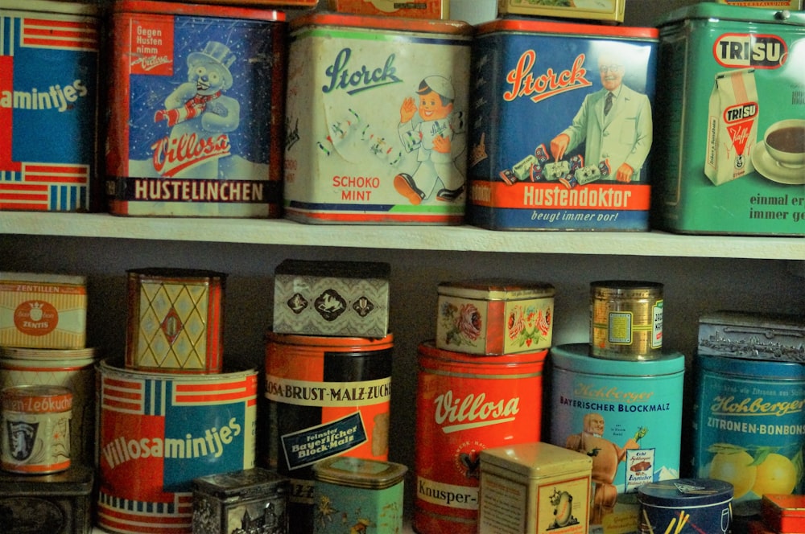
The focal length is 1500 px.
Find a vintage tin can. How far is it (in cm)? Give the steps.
Pixel: (562, 126)
Edges: (554, 229), (568, 23)
Span in the image = √((568 − 554)² + (229 − 23)²) = 206 px
True span ≈ 22.0 cm
Distance = focal length × true span / span in the image = 1500 × 22.0 / 206 = 160.2 cm
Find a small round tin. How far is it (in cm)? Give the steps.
Pixel: (625, 319)
Edges: (621, 280), (629, 359)
Span in the image = √((629 − 621)² + (359 − 280)²) = 79 px
True span ≈ 8.6 cm
Distance = focal length × true span / span in the image = 1500 × 8.6 / 79 = 163.3 cm
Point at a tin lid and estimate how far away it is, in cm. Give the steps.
Pixel: (613, 366)
Edges: (551, 358), (684, 367)
Span in the image = √((684 − 551)² + (367 − 358)²) = 133 px
True span ≈ 14.5 cm
Distance = focal length × true span / span in the image = 1500 × 14.5 / 133 = 163.5 cm
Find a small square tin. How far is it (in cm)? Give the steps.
Pixel: (494, 316)
Edges: (436, 318), (553, 314)
Span in the image = √((553 − 436)² + (318 − 314)²) = 117 px
True span ≈ 12.7 cm
Distance = focal length × true span / span in the image = 1500 × 12.7 / 117 = 162.8 cm
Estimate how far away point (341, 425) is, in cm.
162.3
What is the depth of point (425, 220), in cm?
160.7
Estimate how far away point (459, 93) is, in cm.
160.9
